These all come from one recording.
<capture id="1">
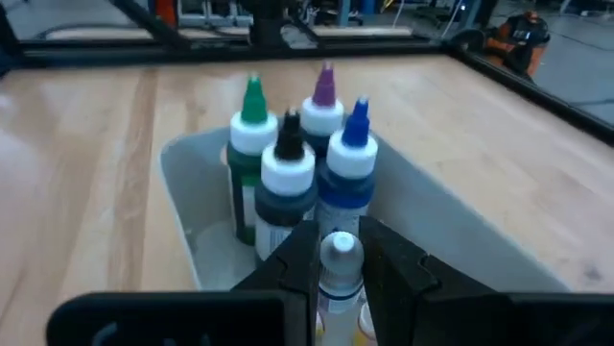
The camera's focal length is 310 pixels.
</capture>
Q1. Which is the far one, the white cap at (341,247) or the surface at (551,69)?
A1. surface at (551,69)

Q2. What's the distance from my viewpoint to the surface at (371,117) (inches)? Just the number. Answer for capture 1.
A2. 15.6

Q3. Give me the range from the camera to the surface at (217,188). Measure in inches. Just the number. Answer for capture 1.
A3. 8.7

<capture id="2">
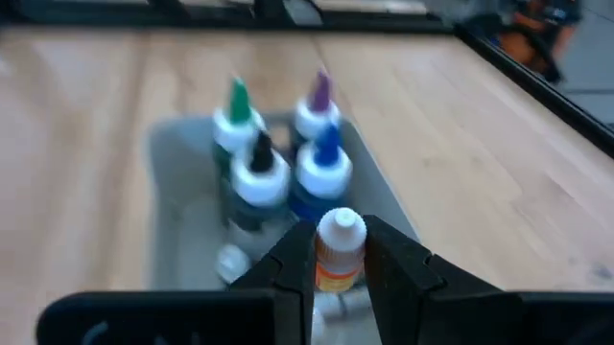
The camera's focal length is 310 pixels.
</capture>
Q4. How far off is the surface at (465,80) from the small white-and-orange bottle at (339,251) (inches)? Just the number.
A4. 18.6

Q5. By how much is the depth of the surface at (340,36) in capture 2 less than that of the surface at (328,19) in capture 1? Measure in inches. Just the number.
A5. 75.8

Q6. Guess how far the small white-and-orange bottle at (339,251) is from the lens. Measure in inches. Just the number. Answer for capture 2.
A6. 3.5

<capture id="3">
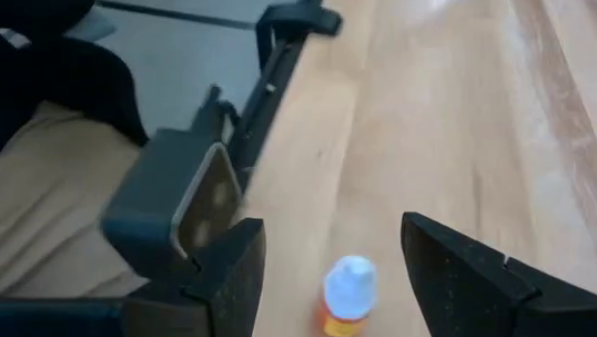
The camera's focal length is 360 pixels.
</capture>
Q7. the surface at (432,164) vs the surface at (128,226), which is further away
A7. surface at (432,164)

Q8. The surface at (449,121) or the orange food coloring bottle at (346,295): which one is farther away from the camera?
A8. surface at (449,121)

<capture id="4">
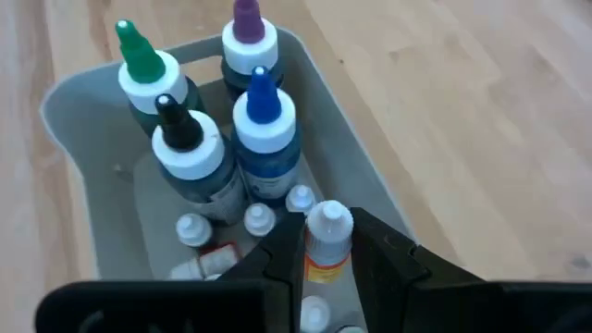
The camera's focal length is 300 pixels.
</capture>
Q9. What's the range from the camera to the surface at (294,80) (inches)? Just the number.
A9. 7.2

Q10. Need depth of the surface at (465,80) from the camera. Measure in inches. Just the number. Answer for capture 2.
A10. 18.5

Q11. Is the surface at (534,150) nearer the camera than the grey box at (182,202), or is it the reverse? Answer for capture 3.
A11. grey box at (182,202)

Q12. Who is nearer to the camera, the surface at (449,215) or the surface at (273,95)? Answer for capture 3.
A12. surface at (449,215)

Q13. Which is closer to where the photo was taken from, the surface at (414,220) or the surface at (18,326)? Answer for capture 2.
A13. surface at (18,326)

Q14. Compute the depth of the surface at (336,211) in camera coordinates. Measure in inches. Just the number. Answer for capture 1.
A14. 7.1

